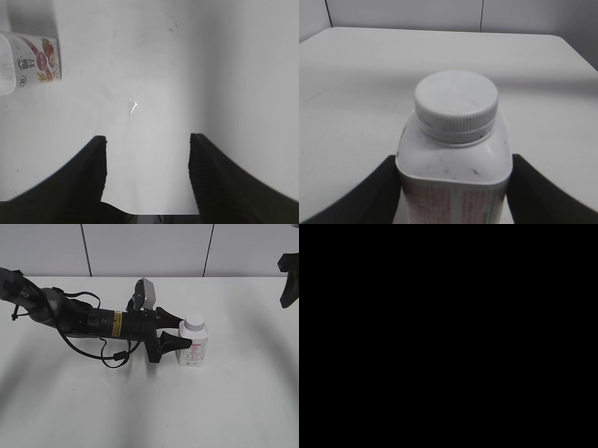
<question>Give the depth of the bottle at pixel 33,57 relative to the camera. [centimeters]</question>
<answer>24.1</answer>
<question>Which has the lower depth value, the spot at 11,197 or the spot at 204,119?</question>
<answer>spot at 204,119</answer>
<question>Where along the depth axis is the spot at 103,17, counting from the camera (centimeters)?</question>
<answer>28.5</answer>
